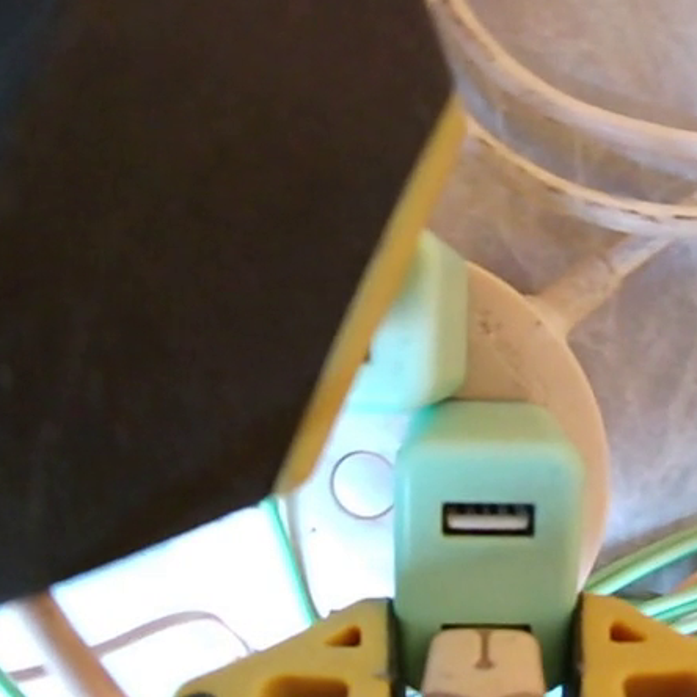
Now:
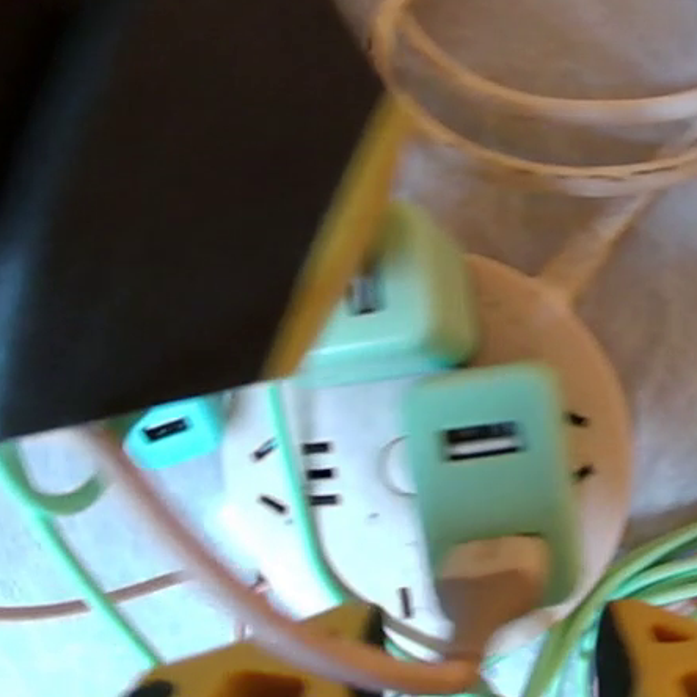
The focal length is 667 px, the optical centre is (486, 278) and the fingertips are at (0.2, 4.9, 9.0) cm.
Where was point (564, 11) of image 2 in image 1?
[615, 8]
